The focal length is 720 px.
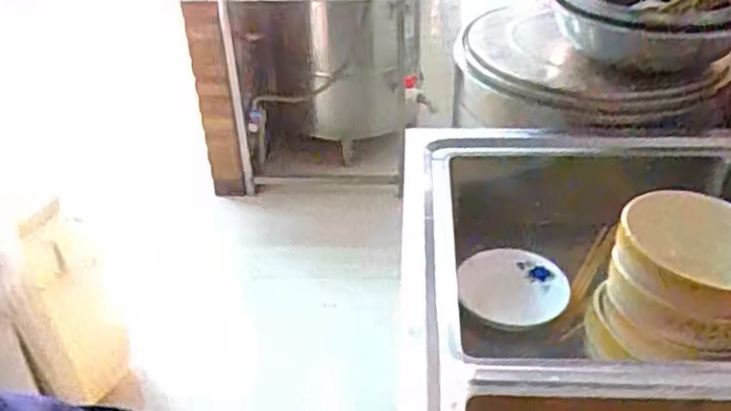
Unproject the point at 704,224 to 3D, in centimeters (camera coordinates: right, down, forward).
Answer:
(43.3, 2.4, 91.2)

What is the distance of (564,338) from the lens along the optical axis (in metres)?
1.024

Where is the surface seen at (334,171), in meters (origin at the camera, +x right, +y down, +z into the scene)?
(-0.111, -0.124, 2.631)

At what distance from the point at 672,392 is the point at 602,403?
7.6 centimetres

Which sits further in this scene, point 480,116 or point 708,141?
point 480,116

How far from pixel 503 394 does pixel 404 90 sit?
224.1 centimetres

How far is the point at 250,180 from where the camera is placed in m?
2.405

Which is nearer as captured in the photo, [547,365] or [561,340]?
[547,365]

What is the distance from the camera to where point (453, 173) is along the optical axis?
4.091ft

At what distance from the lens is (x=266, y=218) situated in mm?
2166

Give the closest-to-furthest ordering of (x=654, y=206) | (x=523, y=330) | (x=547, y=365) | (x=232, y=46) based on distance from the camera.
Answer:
1. (x=547, y=365)
2. (x=654, y=206)
3. (x=523, y=330)
4. (x=232, y=46)

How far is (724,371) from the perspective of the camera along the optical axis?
77.6 cm

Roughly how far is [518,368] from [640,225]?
28.0 centimetres

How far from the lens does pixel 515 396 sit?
78.1cm

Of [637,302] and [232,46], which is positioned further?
[232,46]

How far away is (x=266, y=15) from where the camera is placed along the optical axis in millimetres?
2275

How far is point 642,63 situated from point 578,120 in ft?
0.643

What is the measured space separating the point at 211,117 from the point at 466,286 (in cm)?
158.4

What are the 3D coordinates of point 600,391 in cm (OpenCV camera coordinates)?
(25.6, 20.2, 77.9)

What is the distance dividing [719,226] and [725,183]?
1.132 feet

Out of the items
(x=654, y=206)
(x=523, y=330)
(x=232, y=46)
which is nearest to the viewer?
(x=654, y=206)

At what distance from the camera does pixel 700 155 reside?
1.198 meters

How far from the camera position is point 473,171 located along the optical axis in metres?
1.252
